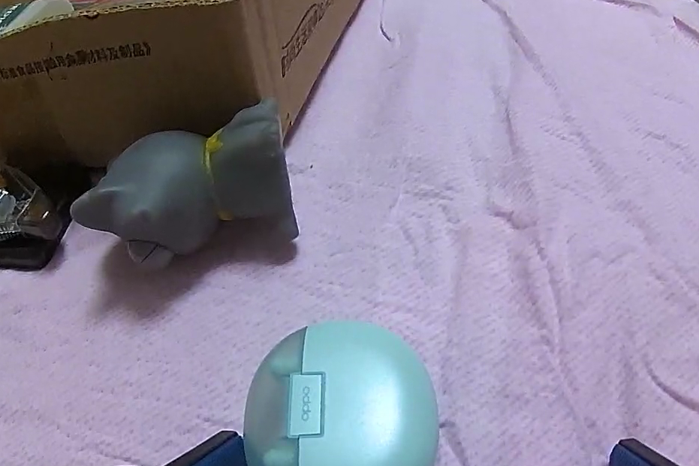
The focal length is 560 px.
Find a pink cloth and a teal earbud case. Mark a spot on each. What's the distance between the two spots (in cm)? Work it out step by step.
Pink cloth: at (561, 172), depth ≈ 21.1 cm
Teal earbud case: at (344, 424), depth ≈ 13.4 cm
Offset in the image plane ≈ 11.0 cm
Depth offset = 21.1 - 13.4 = 7.7 cm
Straight-line distance = √(offset in the image plane² + depth offset²) = √(11.0² + 7.7²) = 13.4 cm
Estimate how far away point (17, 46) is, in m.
0.153
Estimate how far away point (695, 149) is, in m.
0.226
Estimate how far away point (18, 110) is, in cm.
17.9
